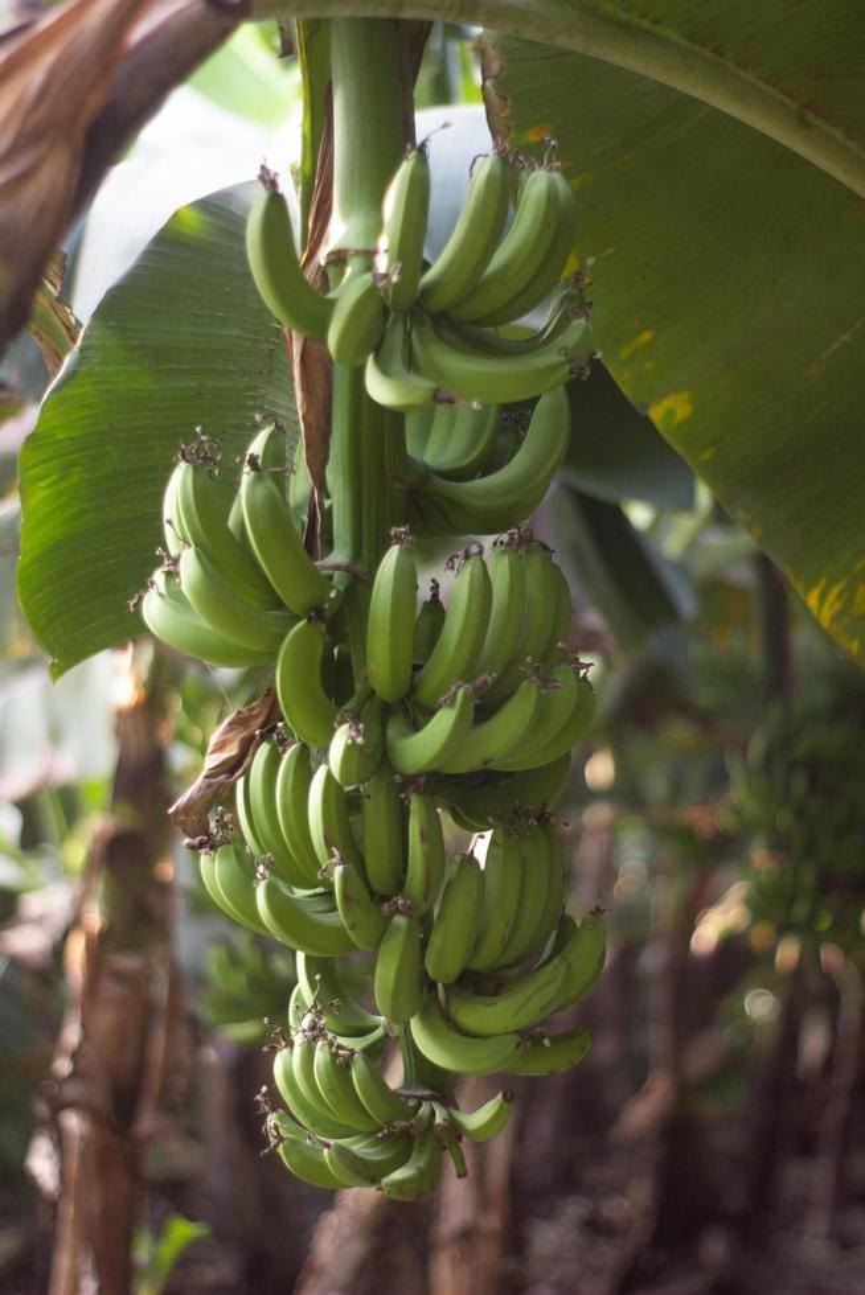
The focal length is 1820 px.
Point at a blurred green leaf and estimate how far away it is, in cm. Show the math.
Location: (142, 423)
Opposite edges: (42, 645), (253, 185)
Span in pixels = sqrt((253 - 42)^2 + (645 - 185)^2) = 506 px
True span: about 53.1 cm
Distance = focal length * true span / span in pixels = 1820 * 53.1 / 506 = 191.0 cm
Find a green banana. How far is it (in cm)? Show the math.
Location: (279, 535)
Opposite edges: (249, 447), (308, 613)
Span in pixels = sqrt((308 - 249)^2 + (613 - 447)^2) = 176 px
True span: about 15.1 cm
Distance = focal length * true span / span in pixels = 1820 * 15.1 / 176 = 156.1 cm
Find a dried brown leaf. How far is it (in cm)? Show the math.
Location: (224, 763)
Opposite edges: (180, 829), (271, 689)
Span in pixels = sqrt((271 - 180)^2 + (829 - 689)^2) = 167 px
True span: about 15.4 cm
Distance = focal length * true span / span in pixels = 1820 * 15.4 / 167 = 167.8 cm
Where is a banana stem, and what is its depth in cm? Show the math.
Location: (359, 230)
Opposite edges: (359, 674), (369, 19)
Span in pixels = sqrt((369 - 359)^2 + (674 - 19)^2) = 655 px
True span: about 59.2 cm
Distance = focal length * true span / span in pixels = 1820 * 59.2 / 655 = 164.5 cm
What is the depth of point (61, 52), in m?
1.28
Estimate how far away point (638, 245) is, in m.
2.05
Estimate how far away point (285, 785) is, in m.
1.58
